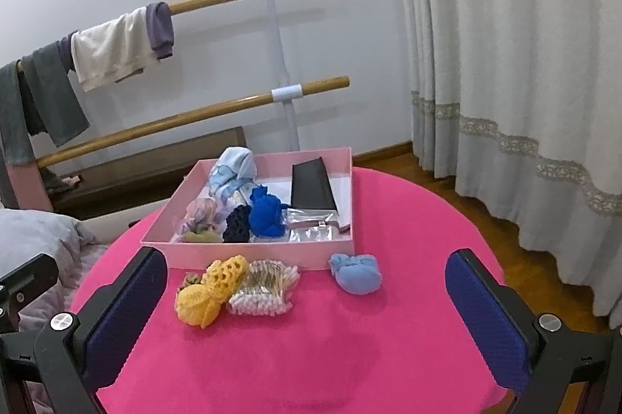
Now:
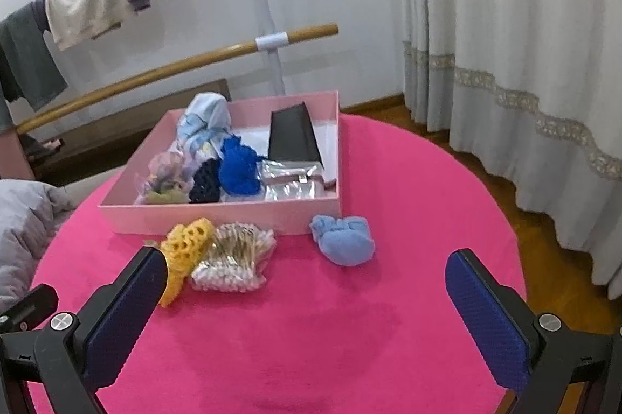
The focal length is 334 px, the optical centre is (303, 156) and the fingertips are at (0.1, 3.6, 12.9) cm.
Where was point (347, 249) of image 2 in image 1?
[359, 280]
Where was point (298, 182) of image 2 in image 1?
[318, 227]
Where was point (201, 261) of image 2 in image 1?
[237, 290]
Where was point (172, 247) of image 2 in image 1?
[213, 278]
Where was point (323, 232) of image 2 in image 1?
[339, 267]
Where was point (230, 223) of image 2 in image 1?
[261, 260]
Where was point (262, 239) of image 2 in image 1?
[288, 273]
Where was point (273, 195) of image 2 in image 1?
[296, 237]
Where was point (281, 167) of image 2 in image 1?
[303, 214]
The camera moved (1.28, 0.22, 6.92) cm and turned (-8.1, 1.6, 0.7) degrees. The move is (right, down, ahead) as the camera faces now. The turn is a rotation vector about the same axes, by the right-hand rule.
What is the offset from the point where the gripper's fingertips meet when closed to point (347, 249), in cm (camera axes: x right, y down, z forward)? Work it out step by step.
In image 1: (359, 280)
Lens distortion: too large to triangulate
Depth by eye ~ 27.6 cm
Right of the camera ~ 3.7 cm
Down from the camera ~ 8.0 cm
From the fingertips = (right, down, depth) - fingertips = (3.7, 8.0, 27.6) - (0.1, 3.6, 12.9) = (3.6, 4.4, 14.7) cm
If I closed now, would that point be between the fingertips? no
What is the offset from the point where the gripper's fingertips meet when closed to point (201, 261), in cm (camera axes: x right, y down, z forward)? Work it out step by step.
In image 1: (237, 290)
Lens distortion: small
Corrected for the turn = (237, 290) rotated by (8.1, -1.6, -0.7) degrees = (232, 239)
Shift in x = 232 - 201 = 31 px
Pixels from centre = 232 - 303 = -71 px
Depth = (focal length * move right - pixels from centre * move ahead) / shift = (334 * 1.28 - (-71) * 6.92) / 31 = (427.52 - (-491.32)) / 31 = 918.84 / 31 = 29.6 cm
Right of the camera ~ -9.7 cm
Down from the camera ~ 10.1 cm
From the fingertips = (right, down, depth) - fingertips = (-9.7, 10.1, 29.6) - (0.1, 3.6, 12.9) = (-9.8, 6.5, 16.7) cm
If I closed now, would that point be between the fingertips? no
